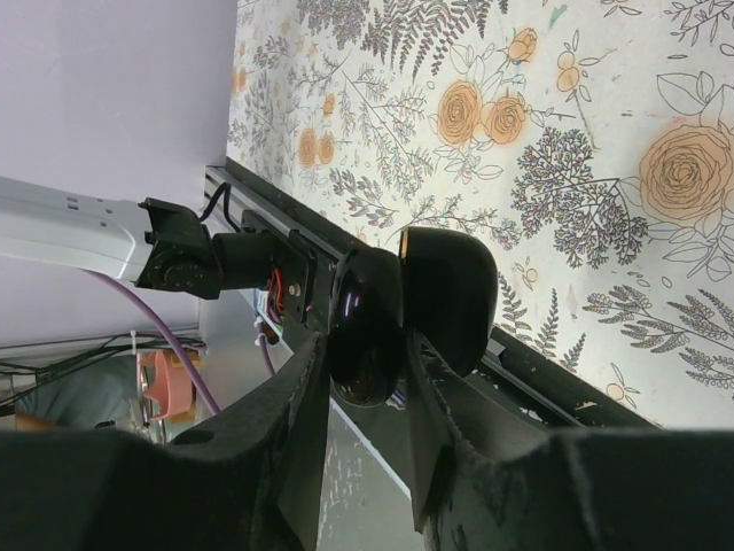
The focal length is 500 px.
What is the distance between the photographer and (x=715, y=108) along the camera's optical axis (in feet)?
0.639

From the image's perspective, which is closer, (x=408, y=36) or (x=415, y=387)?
(x=415, y=387)

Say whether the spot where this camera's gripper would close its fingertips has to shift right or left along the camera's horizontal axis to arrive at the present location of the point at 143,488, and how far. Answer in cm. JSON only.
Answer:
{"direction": "left", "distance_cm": 1.6}

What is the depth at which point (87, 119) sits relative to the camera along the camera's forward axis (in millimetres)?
689

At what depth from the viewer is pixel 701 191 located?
0.656 feet

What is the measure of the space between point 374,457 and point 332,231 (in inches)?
8.01

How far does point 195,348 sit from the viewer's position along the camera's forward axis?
0.866m

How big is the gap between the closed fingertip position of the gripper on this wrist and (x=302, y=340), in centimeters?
37.2

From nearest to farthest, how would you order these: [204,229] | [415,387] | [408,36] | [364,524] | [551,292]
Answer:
1. [415,387]
2. [551,292]
3. [408,36]
4. [364,524]
5. [204,229]

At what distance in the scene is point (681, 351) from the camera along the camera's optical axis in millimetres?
208

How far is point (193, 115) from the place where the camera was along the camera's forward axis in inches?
29.85

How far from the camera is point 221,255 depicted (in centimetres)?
51.5

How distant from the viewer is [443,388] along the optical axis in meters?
0.097

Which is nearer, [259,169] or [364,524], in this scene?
[364,524]

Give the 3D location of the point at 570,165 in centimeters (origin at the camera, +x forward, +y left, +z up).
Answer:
(25.0, -10.3, 5.5)

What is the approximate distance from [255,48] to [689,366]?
57.0 centimetres

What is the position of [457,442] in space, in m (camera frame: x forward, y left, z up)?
(0.069, -0.013, -0.023)

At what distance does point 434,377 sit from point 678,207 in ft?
0.542

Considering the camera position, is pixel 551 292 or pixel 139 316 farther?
pixel 139 316

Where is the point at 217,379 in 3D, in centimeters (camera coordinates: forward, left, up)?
(80.1, 24.3, -16.8)

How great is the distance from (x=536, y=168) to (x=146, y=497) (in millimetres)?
266

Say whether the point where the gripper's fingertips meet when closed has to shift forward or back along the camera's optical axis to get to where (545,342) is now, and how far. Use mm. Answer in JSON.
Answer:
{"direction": "forward", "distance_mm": 118}

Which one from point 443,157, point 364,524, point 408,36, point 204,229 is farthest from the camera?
point 204,229

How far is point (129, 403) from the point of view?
129.8 cm

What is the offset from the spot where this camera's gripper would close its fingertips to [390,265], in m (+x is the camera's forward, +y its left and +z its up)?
(-0.017, -0.006, 0.023)

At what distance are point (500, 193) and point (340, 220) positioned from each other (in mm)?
188

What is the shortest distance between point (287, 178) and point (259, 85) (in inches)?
5.55
